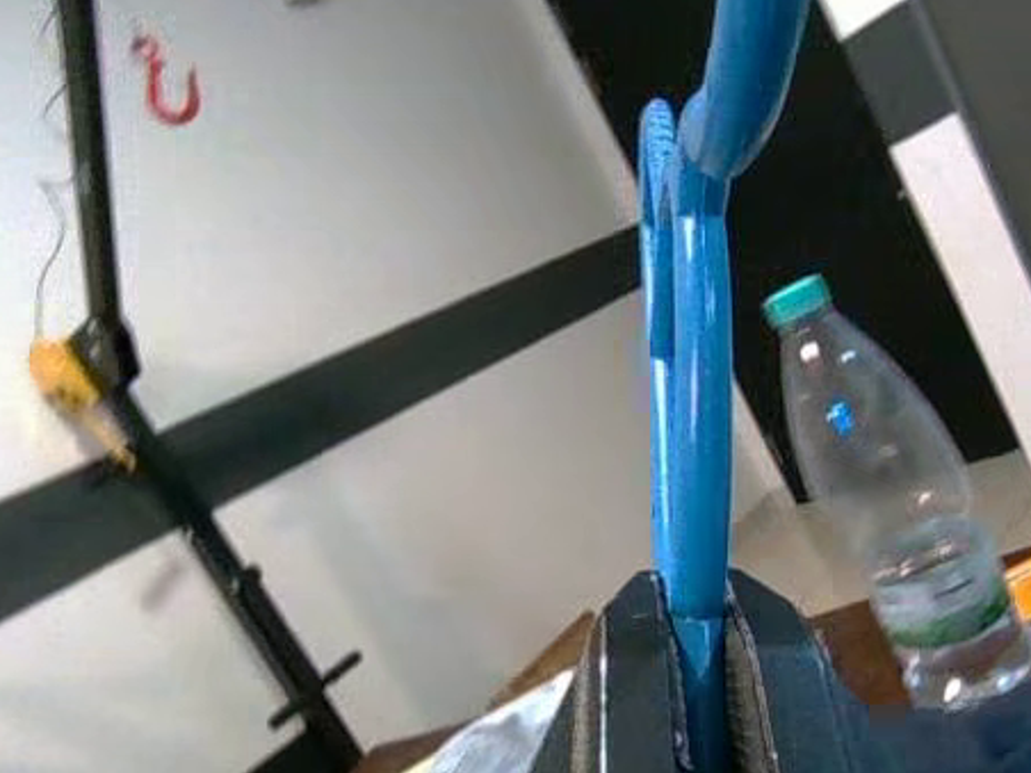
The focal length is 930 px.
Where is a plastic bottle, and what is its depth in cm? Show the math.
Location: (879, 461)
Opposite edges: (831, 521), (959, 457)
Apparent size = sqrt((959 - 831)^2 + (521 - 457)^2) = 143 px
Actual size: about 7.7 cm
Distance from the camera = focal length * actual size / apparent size = 930 * 7.7 / 143 = 50.1 cm
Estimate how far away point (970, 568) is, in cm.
50.4
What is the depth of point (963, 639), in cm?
50.9
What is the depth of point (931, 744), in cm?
34.6
